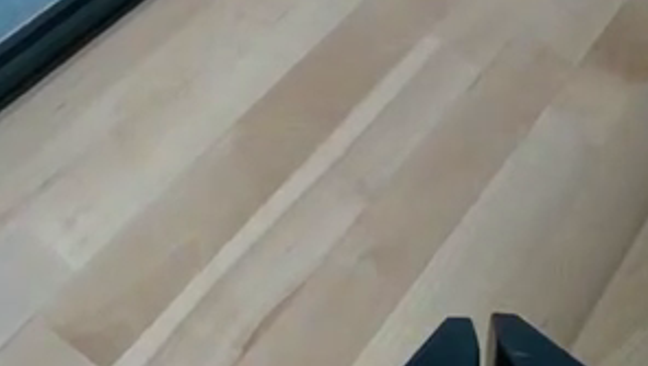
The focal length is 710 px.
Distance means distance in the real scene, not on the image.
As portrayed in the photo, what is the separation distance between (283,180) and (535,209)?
0.154 meters

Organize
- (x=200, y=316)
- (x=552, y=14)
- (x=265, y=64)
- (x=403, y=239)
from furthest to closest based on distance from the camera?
(x=552, y=14), (x=265, y=64), (x=403, y=239), (x=200, y=316)

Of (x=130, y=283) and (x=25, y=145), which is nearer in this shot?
(x=130, y=283)

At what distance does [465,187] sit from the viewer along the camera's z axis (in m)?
0.429

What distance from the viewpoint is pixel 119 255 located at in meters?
0.390

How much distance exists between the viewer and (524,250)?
16.21 inches

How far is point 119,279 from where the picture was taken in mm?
385

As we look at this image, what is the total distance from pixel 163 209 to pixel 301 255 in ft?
0.262

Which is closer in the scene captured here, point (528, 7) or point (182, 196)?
point (182, 196)

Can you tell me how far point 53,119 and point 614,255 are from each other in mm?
338

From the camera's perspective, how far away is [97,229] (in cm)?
39.7

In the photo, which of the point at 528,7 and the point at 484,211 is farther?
the point at 528,7

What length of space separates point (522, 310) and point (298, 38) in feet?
0.730

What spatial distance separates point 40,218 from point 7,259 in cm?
2.7

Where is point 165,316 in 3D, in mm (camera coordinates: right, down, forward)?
(-81, 70, 377)

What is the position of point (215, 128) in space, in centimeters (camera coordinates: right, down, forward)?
(-6.2, -3.2, 43.2)

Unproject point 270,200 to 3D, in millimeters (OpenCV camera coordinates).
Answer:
(-29, 11, 413)

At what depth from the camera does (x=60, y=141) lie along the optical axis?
0.418 metres

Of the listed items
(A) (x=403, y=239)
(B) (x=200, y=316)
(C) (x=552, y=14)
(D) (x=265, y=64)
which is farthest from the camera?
(C) (x=552, y=14)

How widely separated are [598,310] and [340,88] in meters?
0.208

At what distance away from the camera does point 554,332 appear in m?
0.389

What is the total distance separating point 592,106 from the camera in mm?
467

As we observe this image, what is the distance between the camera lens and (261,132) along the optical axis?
0.434m
